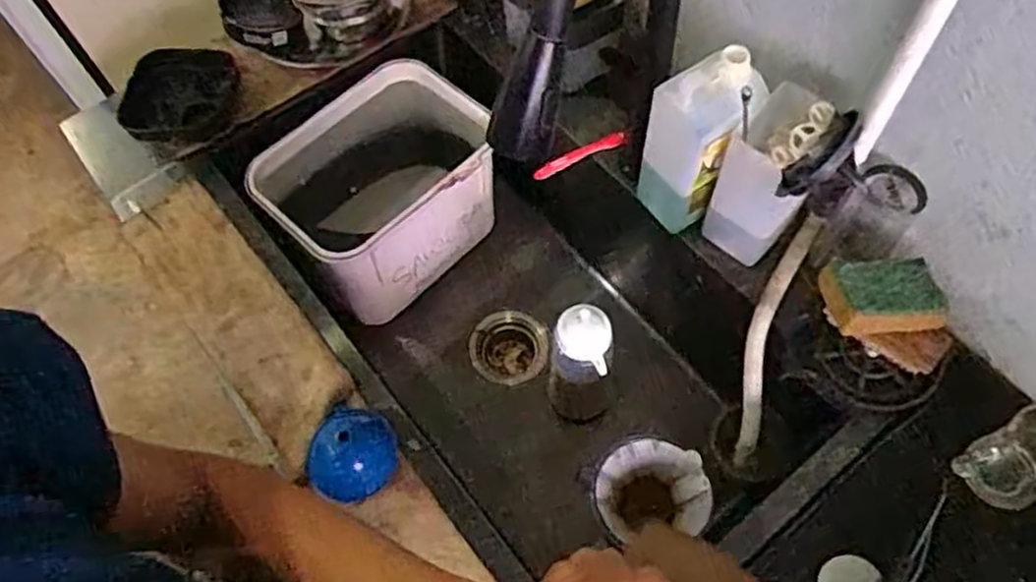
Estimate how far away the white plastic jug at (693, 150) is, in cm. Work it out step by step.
Endpoints: (744, 45), (651, 214)
Real size ≈ 19.6 cm
Size in pixels = √((744 - 651)² + (214 - 45)²) = 193 px
Focal length ≈ 750 px
Depth = focal length × real size / size in pixels = 750 × 19.6 / 193 = 76.2 cm
